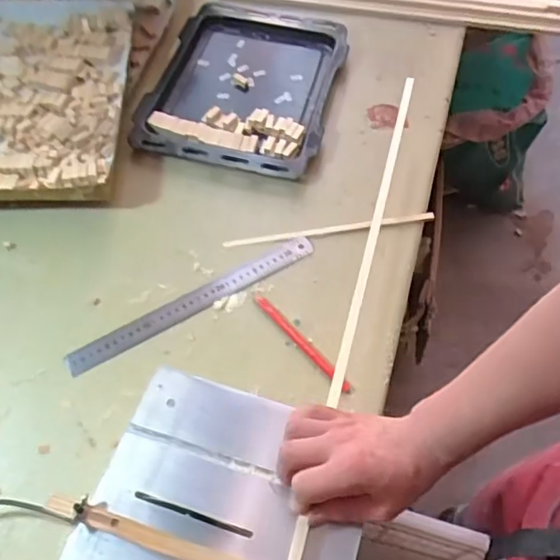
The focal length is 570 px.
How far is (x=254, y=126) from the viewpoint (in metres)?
0.84

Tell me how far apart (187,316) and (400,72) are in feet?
1.85

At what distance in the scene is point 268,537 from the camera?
489 millimetres

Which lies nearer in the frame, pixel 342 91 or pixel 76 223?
pixel 76 223

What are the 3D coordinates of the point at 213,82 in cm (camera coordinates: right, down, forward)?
(-10.8, -32.0, 91.5)

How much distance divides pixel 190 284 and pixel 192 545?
1.073 feet

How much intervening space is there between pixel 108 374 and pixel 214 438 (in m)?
0.19

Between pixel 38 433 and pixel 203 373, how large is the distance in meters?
0.19

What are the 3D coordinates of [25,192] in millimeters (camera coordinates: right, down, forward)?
(-320, -111, 724)

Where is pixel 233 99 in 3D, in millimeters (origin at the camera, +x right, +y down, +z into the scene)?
(-74, -288, 899)

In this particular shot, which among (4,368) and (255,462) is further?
(4,368)

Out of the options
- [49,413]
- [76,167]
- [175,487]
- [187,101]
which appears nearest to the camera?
[175,487]

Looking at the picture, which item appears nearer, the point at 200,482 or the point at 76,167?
the point at 200,482

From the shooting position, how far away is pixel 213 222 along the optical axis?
77.1cm

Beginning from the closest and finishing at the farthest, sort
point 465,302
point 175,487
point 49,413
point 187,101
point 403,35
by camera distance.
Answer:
point 175,487
point 49,413
point 187,101
point 403,35
point 465,302

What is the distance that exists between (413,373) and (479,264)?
426 millimetres

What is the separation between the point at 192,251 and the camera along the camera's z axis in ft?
2.45

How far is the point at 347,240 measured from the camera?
76.3cm

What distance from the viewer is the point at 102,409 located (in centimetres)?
64.0

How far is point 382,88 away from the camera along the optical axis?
3.032 ft

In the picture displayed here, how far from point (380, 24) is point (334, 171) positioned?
0.36 m

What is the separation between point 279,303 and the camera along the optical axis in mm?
711

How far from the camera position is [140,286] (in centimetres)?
73.1
